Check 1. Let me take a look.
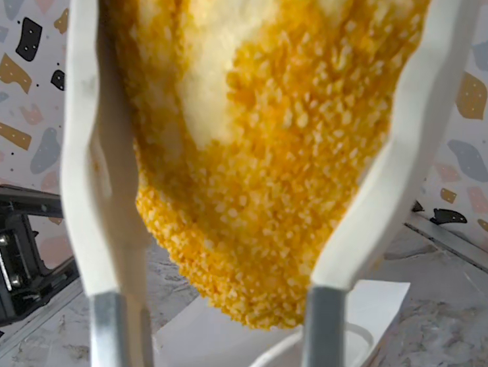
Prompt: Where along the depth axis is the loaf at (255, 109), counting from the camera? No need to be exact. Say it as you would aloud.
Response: ten centimetres

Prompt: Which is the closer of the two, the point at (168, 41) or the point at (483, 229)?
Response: the point at (168, 41)

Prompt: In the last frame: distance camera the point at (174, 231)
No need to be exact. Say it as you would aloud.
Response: eleven centimetres

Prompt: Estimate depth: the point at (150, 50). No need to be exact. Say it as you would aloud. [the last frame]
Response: ten centimetres

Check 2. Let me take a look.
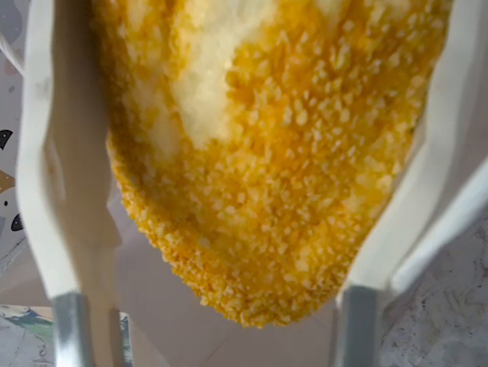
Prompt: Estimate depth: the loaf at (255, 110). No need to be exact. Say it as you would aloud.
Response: nine centimetres

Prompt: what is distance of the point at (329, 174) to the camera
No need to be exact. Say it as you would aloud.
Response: ten centimetres

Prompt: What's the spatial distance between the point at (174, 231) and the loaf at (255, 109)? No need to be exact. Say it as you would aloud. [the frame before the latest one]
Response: four centimetres

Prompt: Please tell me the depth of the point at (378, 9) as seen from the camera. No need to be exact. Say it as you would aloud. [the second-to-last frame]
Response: nine centimetres

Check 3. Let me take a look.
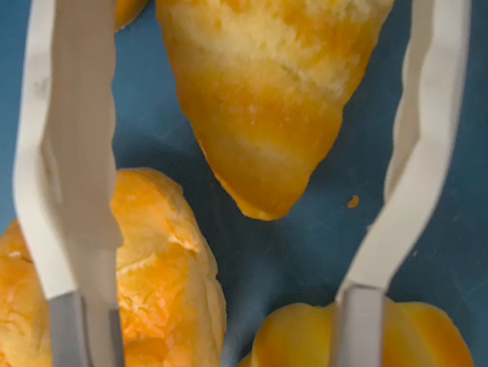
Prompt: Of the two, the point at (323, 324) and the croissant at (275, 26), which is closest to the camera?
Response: the croissant at (275, 26)

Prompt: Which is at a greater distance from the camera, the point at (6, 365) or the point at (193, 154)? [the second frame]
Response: the point at (6, 365)

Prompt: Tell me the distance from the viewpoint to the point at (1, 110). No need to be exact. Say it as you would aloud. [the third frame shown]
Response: seventeen centimetres

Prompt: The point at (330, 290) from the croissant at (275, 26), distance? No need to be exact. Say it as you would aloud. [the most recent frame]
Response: nine centimetres

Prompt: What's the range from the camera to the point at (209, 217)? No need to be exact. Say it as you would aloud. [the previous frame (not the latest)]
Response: eleven centimetres

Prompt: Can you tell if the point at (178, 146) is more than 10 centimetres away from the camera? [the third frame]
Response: yes

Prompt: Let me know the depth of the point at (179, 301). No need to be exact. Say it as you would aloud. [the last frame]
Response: twelve centimetres

